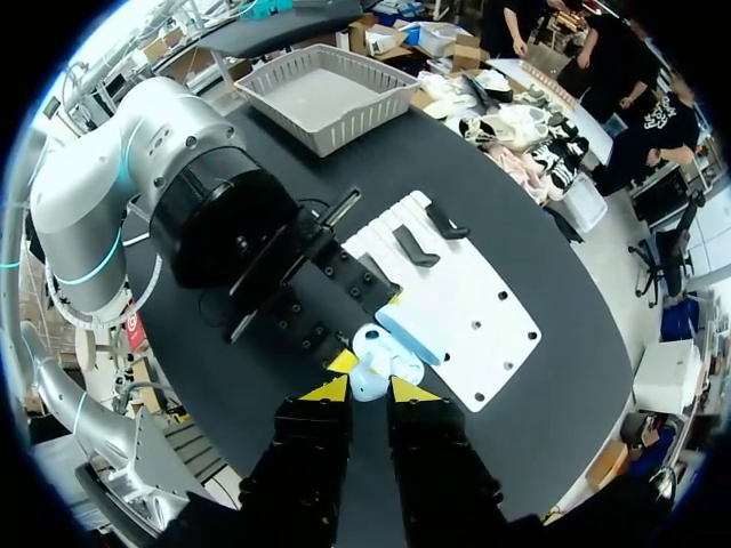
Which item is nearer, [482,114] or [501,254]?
[501,254]

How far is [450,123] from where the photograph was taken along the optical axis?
0.62m

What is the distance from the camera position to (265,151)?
371mm

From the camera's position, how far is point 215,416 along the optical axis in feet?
0.92

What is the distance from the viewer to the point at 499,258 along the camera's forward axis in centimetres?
33.0

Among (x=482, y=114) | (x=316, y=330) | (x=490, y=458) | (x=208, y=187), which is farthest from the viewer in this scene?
(x=482, y=114)

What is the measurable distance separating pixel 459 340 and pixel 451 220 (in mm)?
177

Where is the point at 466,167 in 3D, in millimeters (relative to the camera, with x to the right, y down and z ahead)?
(169, -211, 364)

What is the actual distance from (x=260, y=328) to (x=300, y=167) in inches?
10.55

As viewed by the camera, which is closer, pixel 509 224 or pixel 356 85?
pixel 509 224

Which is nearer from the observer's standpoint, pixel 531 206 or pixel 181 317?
pixel 181 317

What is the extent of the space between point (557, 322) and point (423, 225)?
28.0 cm

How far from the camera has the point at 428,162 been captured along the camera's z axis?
1.192 ft

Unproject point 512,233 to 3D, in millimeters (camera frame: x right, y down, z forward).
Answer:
(232, -87, 339)

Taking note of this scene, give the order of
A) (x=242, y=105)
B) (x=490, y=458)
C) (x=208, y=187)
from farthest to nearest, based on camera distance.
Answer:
(x=242, y=105) > (x=490, y=458) > (x=208, y=187)

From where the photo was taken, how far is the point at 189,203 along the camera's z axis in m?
0.07

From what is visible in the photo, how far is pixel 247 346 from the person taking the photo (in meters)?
0.30

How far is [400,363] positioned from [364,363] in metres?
0.02

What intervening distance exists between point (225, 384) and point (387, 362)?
0.954 feet

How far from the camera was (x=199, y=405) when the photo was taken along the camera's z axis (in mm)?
282

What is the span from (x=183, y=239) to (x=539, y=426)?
1.567 feet

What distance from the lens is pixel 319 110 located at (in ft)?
1.29

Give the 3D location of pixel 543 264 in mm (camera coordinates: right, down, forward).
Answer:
(290, -38, 329)
